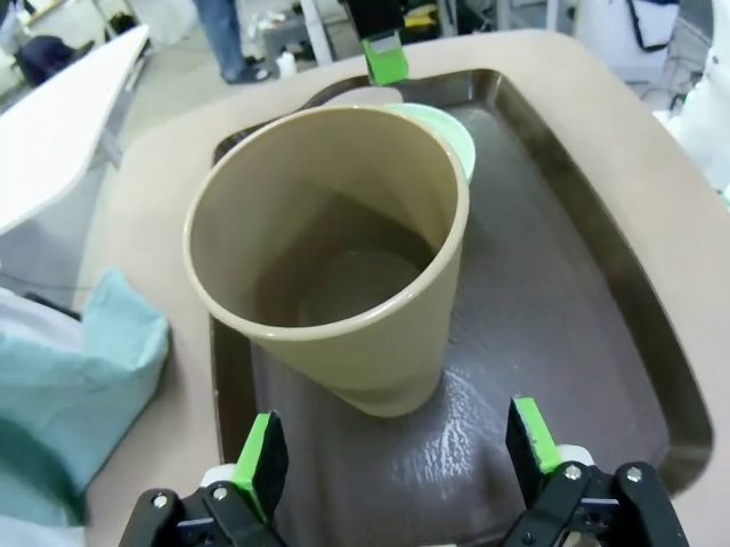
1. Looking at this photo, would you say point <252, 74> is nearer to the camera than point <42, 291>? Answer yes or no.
no
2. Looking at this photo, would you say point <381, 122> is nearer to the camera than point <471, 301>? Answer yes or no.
yes
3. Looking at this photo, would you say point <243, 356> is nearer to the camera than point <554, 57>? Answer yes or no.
yes
